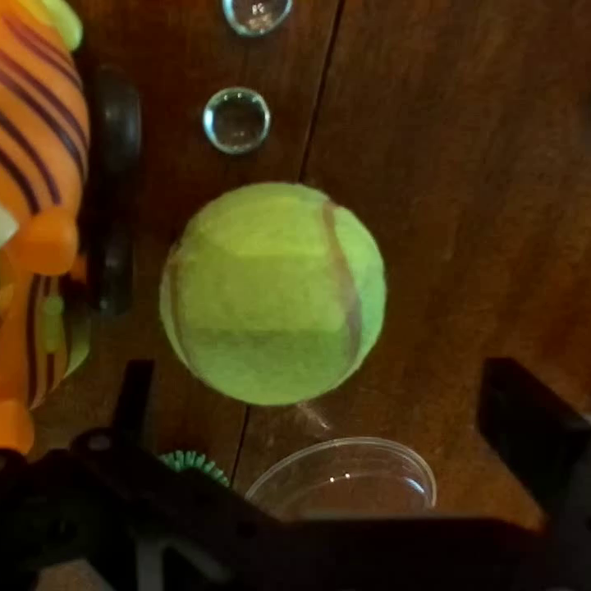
Could a parallel gripper set to 20 mm close around the green ball near (272,284)? Answer yes or no.
No.
i need the depth for the green ball near (272,284)
Use millimeters.
Approx. 144 mm.
